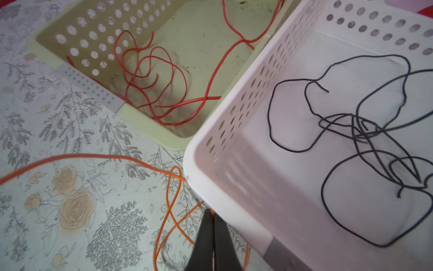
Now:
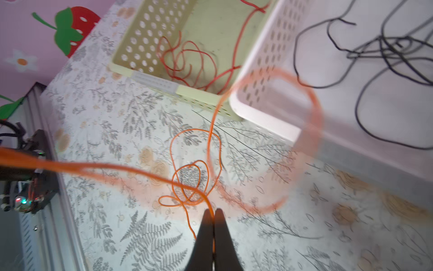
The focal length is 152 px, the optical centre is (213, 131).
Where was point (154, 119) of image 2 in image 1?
[92, 130]
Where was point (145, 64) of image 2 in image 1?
[94, 56]
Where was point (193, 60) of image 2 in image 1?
[162, 70]
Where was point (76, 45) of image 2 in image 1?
[8, 0]
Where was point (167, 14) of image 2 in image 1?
[140, 7]
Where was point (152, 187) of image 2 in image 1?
[61, 230]
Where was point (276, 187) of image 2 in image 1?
hidden
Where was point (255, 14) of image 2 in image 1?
[240, 44]
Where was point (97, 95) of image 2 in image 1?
[15, 73]
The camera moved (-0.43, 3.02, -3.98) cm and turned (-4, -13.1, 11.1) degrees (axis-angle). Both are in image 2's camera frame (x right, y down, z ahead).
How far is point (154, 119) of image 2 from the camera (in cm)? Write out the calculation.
Same point in image 1: (92, 130)
Lens distortion: small
Corrected for the turn = (92, 130) rotated by (4, 13.1, -11.1) degrees = (142, 137)
Disparity in y = 137 - 119 = 18 px
Pixels from centre = 137 - 131 = 6 px
Depth = (focal length * move down - pixels from centre * move ahead) / disparity = (152 * 3.02 - 6 * (-3.98)) / 18 = (459.04 - (-23.88)) / 18 = 482.92 / 18 = 26.8 cm
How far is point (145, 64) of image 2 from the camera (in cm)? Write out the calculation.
Same point in image 1: (94, 56)
Lens distortion: small, but non-square pixels can throw off triangulation
Estimated depth: about 27.1 cm
